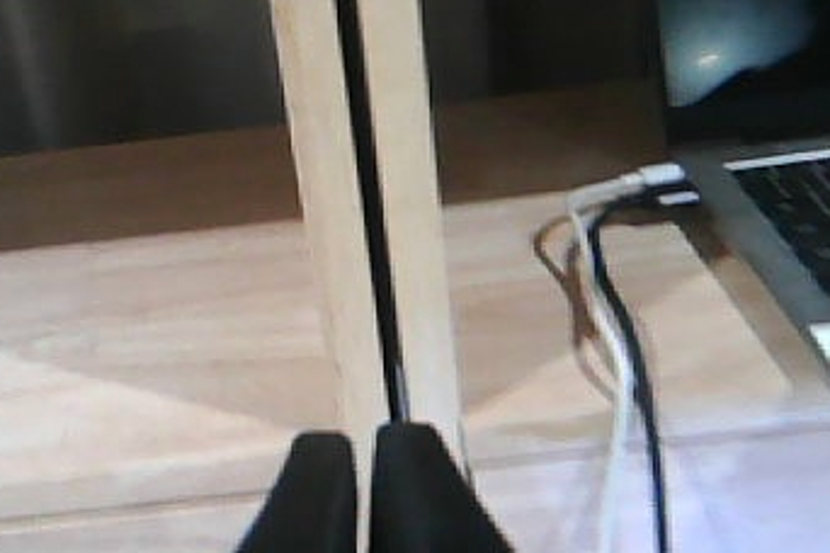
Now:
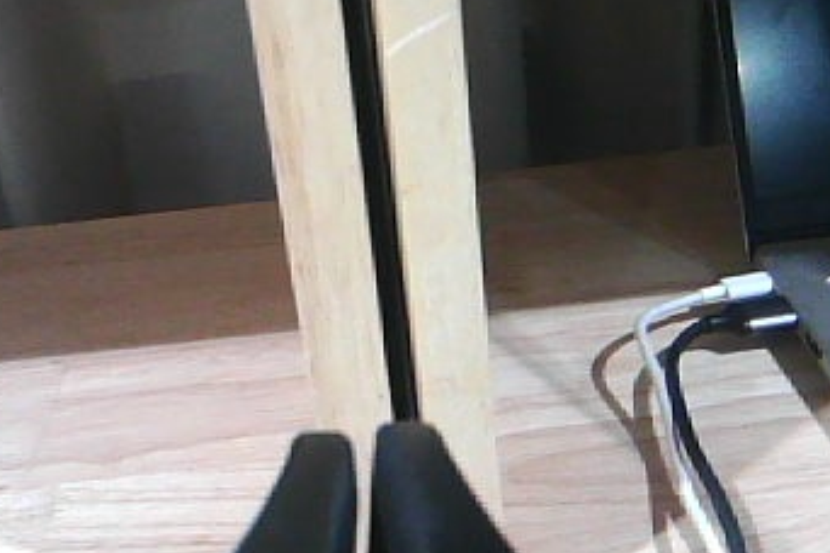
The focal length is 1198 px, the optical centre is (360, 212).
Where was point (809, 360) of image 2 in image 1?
[705, 226]
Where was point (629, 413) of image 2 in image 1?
[561, 270]
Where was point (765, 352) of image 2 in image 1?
[672, 224]
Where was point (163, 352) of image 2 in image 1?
[180, 239]
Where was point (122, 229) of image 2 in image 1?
[139, 152]
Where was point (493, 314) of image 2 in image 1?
[455, 205]
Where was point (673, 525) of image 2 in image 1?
[588, 342]
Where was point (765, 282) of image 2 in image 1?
[674, 171]
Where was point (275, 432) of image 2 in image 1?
[276, 289]
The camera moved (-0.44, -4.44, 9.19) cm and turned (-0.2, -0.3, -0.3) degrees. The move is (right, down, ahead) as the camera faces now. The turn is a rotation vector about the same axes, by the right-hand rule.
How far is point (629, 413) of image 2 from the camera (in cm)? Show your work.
In image 1: (561, 270)
Lens distortion: small
With the camera's turn undone = (561, 270) rotated by (0.2, 0.3, 0.3) degrees = (567, 267)
Parallax in y = 267 - 413 = -146 px
Pixels from centre = 267 - 212 = 55 px
Depth = (focal length * move down - pixels from centre * move ahead) / parallax = (1198 * (-4.44) - 55 * 9.19) / (-146) = (-5319.12 - 505.45) / (-146) = -5824.57 / (-146) = 39.9 cm
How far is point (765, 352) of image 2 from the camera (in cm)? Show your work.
In image 1: (672, 224)
Lens distortion: small
With the camera's turn undone = (672, 224) rotated by (0.2, 0.3, 0.3) degrees = (679, 221)
Parallax in y = 221 - 352 = -131 px
Pixels from centre = 221 - 212 = 9 px
Depth = (focal length * move down - pixels from centre * move ahead) / parallax = (1198 * (-4.44) - 9 * 9.19) / (-131) = (-5319.12 - 82.71) / (-131) = -5401.83 / (-131) = 41.2 cm
